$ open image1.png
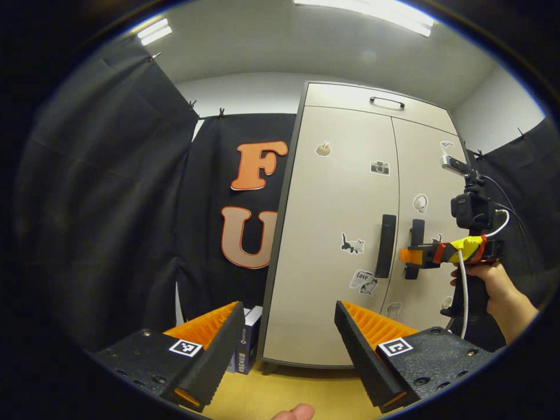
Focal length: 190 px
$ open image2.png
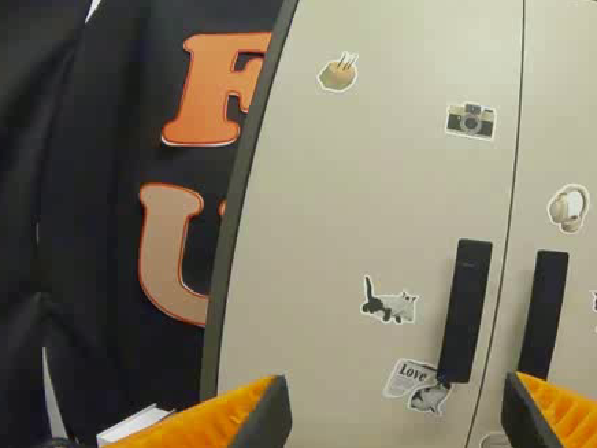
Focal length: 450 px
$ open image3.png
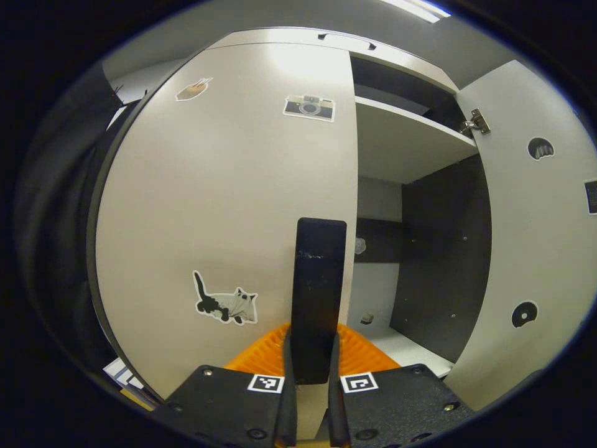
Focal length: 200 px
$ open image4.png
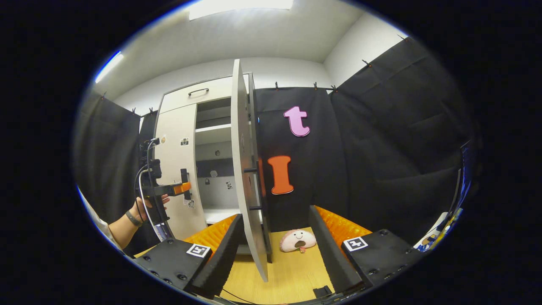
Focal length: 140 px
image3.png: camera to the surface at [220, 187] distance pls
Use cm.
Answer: 14.3
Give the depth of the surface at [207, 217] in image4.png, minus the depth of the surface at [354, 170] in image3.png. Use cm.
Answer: 23.4
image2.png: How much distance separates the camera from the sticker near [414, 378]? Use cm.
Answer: 37.8
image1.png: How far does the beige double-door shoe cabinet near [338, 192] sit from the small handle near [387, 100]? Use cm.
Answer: 41.6
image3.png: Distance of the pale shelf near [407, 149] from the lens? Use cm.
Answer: 28.2
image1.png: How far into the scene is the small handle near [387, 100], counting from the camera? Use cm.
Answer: 42.5
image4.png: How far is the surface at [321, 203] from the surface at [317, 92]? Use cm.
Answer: 79.8
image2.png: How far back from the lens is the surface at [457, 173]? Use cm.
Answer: 38.0
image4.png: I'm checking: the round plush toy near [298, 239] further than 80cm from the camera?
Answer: No.
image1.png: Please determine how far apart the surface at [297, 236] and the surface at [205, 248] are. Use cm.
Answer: 65.2
